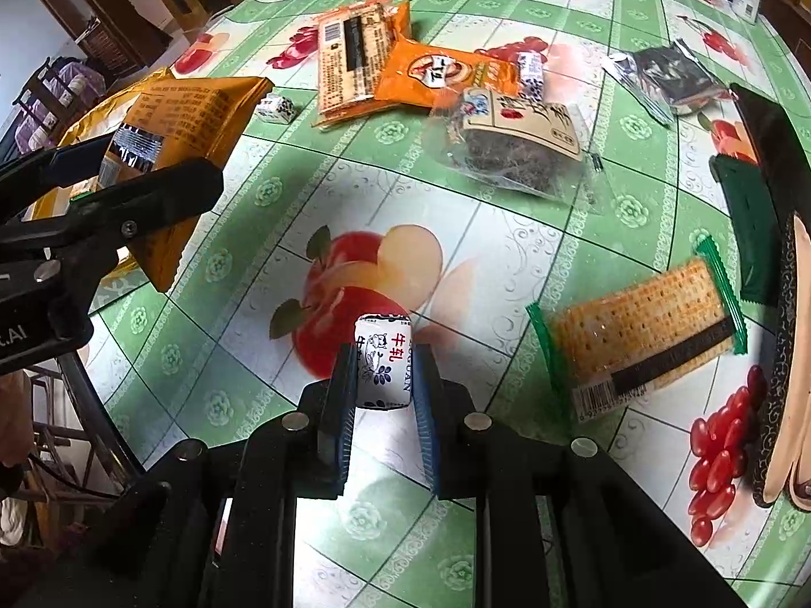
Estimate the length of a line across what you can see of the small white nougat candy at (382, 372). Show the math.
Actual size ≈ 3.4 cm
Edge pixels: (382, 314), (382, 410)
Size in pixels = 410 − 314 = 96 px
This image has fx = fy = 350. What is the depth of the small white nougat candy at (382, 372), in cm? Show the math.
Distance from the camera = focal length × actual size ÷ size in pixels = 350 × 3.4 ÷ 96 = 12.4 cm
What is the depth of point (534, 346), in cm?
14.2
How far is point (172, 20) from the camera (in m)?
2.946
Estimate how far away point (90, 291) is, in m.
0.063
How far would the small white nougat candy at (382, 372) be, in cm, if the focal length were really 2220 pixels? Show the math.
Distance from the camera = focal length × actual size ÷ size in pixels = 2220 × 3.4 ÷ 96 = 78.6 cm
